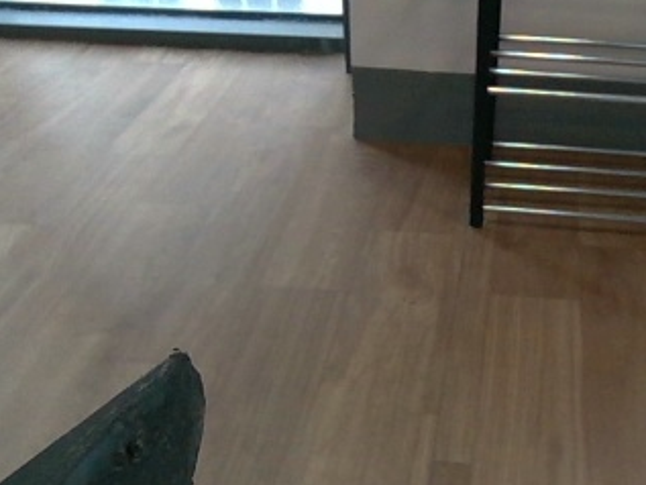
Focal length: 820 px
Order the spot at pixel 488,194 and the spot at pixel 155,477 by distance to the camera: which is closest? The spot at pixel 155,477
Depth-wise, which is further back, the spot at pixel 145,430 or the spot at pixel 11,249? The spot at pixel 11,249
Estimate depth: the spot at pixel 465,447. 744 millimeters
Camera-to-spot at pixel 231,210 range? 1113 millimeters
Determine whether the spot at pixel 465,459 is positioned at a distance of less than 2000 millimeters from the camera. True or false? True
